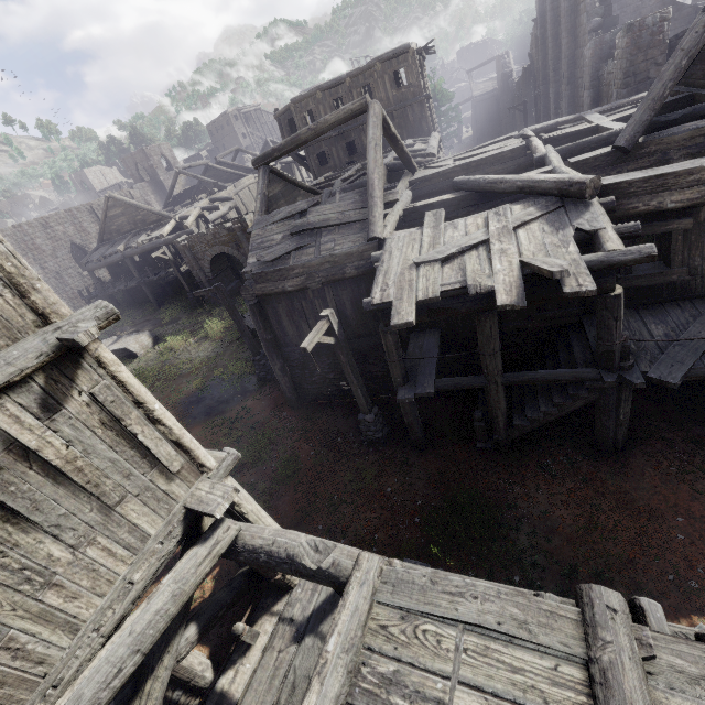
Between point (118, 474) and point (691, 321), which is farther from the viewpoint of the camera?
point (691, 321)

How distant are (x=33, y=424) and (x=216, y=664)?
7.40m

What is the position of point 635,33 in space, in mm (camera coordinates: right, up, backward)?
(10527, 11881, -13133)

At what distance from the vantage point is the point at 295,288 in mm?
10961

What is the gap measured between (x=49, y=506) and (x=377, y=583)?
11.7 feet

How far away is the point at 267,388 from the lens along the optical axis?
15953 millimetres

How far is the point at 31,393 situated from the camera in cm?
363

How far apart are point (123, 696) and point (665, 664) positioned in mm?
5782

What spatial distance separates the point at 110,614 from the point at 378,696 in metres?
3.18

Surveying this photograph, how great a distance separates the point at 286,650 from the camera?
232 inches

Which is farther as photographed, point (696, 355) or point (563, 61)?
point (563, 61)

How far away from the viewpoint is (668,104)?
11.1 m

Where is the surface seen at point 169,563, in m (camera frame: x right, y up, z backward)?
(-5.24, -6.03, -10.07)

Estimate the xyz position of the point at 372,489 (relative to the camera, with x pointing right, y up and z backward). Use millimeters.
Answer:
(577, -3882, -9977)

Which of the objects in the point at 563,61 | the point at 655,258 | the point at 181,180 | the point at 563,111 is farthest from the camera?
the point at 181,180

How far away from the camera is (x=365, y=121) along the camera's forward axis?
24.8 m

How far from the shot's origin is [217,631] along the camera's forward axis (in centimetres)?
824

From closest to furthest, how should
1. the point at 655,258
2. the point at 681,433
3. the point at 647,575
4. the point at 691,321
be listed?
the point at 655,258 < the point at 647,575 < the point at 691,321 < the point at 681,433

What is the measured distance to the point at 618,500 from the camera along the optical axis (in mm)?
7754

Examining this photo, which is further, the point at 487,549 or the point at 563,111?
the point at 563,111

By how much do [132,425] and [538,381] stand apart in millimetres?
7914

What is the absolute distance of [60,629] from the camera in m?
3.71

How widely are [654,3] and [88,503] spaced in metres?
41.9
